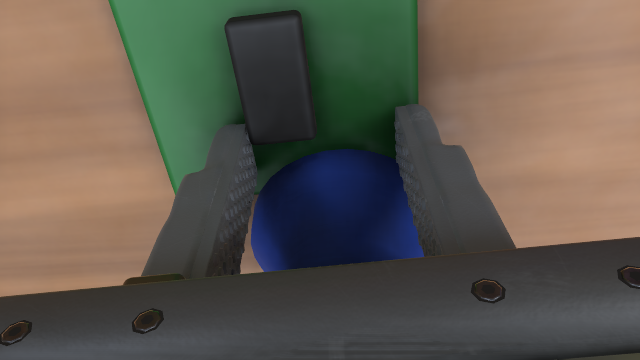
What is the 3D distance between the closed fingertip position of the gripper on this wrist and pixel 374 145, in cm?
1.7

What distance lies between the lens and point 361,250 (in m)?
0.145

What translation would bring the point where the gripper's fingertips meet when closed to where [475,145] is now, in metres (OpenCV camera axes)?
(0.054, 0.001, 0.008)

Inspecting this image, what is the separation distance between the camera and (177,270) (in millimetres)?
100

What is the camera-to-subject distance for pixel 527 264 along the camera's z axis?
2.89 inches

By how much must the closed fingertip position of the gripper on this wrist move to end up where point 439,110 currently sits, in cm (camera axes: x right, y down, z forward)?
(3.9, -1.0, 0.1)

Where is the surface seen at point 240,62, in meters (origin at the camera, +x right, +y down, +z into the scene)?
(-0.023, -0.034, 0.141)

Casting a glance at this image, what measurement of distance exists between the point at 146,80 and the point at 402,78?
0.081 meters

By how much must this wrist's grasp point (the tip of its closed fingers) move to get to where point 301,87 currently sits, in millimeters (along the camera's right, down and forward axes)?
(-7, -15, -18)

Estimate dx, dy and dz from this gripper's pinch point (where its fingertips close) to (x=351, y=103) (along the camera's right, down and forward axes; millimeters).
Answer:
(9, -12, -6)

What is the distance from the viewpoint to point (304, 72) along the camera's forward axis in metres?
0.143

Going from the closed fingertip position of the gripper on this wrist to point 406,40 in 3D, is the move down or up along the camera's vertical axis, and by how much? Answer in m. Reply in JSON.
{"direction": "up", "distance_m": 0.029}

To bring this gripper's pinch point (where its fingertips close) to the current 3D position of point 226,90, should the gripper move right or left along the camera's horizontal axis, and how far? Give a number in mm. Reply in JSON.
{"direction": "left", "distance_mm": 31}

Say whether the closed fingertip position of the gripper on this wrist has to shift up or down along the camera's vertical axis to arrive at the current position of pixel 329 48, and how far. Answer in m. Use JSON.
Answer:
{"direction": "up", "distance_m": 0.027}

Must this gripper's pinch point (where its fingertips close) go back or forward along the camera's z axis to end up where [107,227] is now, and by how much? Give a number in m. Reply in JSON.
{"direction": "forward", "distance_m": 0.031}

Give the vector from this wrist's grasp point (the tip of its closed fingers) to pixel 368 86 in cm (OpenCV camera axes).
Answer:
(1.4, -1.6, -1.0)

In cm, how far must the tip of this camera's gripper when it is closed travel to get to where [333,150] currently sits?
0.5

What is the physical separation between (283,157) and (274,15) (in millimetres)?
50

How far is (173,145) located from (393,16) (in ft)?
0.275

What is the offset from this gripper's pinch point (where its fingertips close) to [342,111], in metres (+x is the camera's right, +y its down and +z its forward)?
(0.006, -0.009, -0.005)
